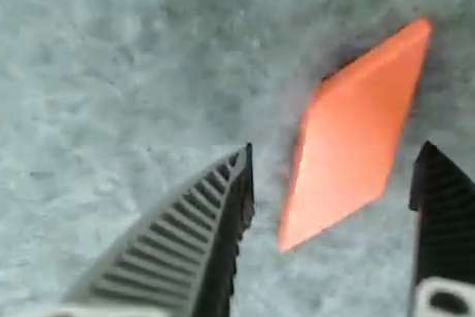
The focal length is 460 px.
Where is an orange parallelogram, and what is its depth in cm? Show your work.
Location: (357, 126)
Edge pixels: (302, 118), (398, 148)
Span in pixels = √((398 - 302)² + (148 - 118)²) = 101 px
True span ≈ 2.5 cm
Distance from the camera = focal length · true span / span in pixels = 460 · 2.5 / 101 = 11.4 cm
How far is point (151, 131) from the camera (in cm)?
12.3
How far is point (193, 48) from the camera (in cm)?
11.5
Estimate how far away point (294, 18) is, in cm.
11.3
